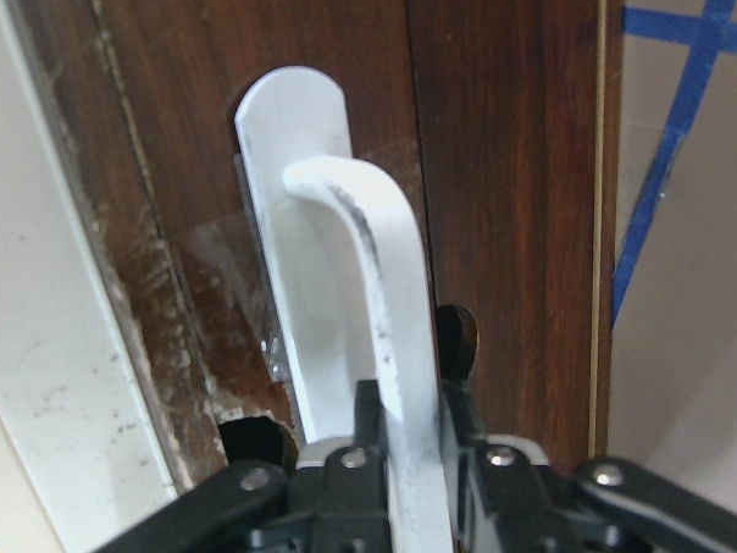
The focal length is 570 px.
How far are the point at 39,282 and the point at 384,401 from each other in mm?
79

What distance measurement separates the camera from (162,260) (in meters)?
0.127

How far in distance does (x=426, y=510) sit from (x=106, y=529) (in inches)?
3.12

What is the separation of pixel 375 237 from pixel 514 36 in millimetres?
107

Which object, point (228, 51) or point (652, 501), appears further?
point (228, 51)

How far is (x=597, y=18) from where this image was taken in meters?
0.211

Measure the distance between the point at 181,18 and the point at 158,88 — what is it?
15 mm

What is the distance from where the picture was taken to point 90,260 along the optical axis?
0.122 meters

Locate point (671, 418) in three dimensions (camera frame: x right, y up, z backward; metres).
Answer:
(0.144, -0.067, -0.272)

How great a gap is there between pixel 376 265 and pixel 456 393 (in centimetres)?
4.2

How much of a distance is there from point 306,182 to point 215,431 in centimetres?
6.7

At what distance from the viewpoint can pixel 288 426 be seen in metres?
0.160

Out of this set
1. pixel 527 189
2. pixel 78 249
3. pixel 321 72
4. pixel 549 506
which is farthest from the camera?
pixel 527 189

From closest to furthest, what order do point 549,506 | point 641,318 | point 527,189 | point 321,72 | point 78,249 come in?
point 549,506 < point 78,249 < point 321,72 < point 527,189 < point 641,318

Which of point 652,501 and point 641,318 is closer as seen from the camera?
point 652,501

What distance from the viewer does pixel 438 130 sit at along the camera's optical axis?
0.175m

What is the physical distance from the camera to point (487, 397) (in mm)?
228

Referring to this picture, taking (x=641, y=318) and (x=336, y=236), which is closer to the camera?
(x=336, y=236)

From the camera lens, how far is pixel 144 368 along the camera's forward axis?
0.431 ft

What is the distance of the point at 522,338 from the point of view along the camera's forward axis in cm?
23.2

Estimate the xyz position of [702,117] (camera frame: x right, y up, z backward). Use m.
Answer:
(0.125, 0.059, -0.212)

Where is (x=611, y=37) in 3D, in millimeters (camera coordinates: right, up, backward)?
(94, 92, -218)

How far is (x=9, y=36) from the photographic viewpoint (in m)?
0.102
